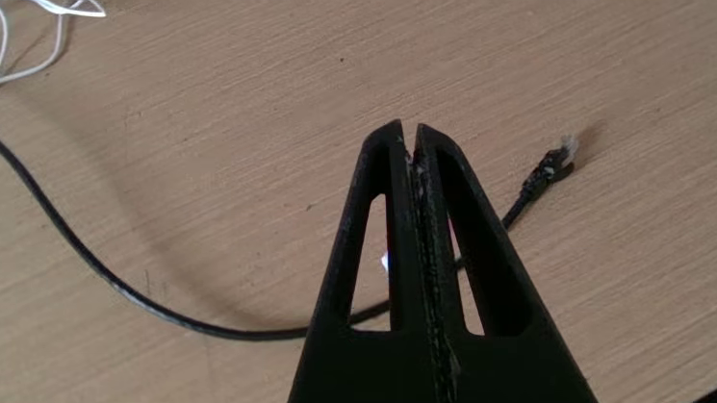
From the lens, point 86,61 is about 16.4 in away.
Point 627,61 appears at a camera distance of 14.5 in.
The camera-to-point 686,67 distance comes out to 14.3 in.
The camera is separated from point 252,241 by 13.5 in.
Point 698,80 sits 14.1 in from the camera.
